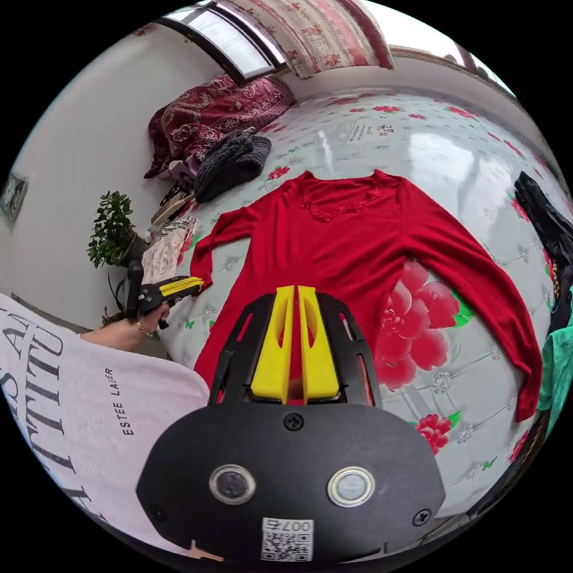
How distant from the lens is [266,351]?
0.075 m

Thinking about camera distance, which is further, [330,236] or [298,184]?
[298,184]

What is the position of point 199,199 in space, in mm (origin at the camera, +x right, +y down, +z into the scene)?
(-378, -398, 590)

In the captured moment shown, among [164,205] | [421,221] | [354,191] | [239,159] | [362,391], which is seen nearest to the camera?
[362,391]

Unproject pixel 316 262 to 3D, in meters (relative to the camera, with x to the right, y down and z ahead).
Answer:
(0.049, -0.053, 0.280)

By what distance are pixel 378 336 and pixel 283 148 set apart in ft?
2.398

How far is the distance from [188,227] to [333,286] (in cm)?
63.5

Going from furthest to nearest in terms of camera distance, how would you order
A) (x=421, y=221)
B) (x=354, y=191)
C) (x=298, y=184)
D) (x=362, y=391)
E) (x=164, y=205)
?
(x=164, y=205) > (x=298, y=184) > (x=354, y=191) > (x=421, y=221) > (x=362, y=391)

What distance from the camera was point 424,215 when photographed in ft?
0.717

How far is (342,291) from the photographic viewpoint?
0.243 metres

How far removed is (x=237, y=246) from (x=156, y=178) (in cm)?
115.7

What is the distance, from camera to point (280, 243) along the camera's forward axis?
1.069ft

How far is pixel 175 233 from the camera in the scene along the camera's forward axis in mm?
560

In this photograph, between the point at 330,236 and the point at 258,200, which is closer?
the point at 330,236

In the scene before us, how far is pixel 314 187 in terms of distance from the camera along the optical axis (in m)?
0.349

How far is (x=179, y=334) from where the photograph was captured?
0.395 metres

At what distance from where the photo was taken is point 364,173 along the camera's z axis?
312 mm

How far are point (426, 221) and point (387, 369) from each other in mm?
251

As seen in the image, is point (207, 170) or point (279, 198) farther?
point (207, 170)

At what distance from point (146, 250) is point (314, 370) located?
1025mm

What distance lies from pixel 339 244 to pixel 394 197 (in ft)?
0.513

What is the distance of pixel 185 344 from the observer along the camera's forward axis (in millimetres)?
372

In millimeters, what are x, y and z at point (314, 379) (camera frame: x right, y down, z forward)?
(11, 35, 62)
